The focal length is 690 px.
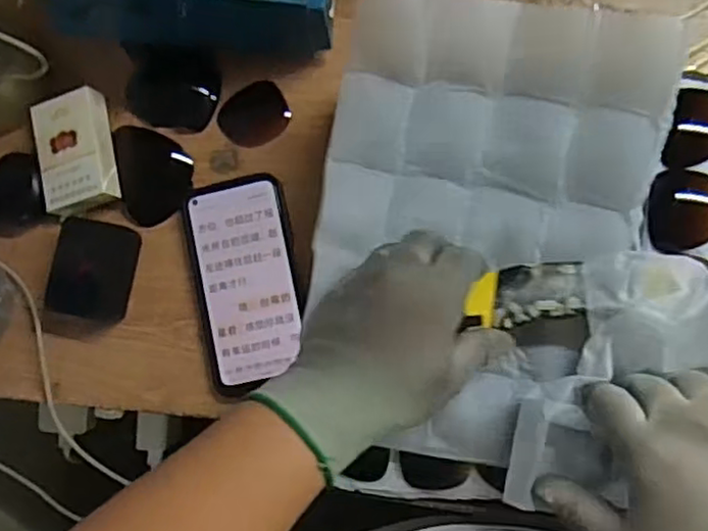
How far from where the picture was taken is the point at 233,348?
0.532m

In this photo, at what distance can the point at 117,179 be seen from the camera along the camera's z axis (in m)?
0.561

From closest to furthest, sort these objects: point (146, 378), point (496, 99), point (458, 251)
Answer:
point (458, 251) → point (496, 99) → point (146, 378)

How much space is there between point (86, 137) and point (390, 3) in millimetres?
266

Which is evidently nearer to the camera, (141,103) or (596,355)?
(596,355)

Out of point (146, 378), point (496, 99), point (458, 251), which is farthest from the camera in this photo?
point (146, 378)

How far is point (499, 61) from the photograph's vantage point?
1.475ft

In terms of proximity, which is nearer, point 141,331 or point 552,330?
point 552,330

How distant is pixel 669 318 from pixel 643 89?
137 mm

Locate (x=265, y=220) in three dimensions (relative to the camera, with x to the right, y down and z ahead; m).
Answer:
(-0.069, -0.035, 0.541)

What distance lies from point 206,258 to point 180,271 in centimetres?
3.2

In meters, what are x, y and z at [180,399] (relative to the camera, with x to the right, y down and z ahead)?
(-0.138, 0.106, 0.541)

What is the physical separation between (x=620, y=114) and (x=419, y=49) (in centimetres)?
13.2

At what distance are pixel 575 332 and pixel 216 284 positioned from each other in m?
0.267

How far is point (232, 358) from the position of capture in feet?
1.742

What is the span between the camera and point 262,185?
54.7 centimetres

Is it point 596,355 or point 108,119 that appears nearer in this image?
point 596,355

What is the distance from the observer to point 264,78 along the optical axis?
0.559 meters

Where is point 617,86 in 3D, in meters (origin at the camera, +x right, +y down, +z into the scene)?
(0.160, -0.108, 0.428)

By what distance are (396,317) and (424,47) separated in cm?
18.9

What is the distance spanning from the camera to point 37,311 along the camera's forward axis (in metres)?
0.560

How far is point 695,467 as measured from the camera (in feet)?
1.139

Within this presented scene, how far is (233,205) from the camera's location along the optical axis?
546 millimetres
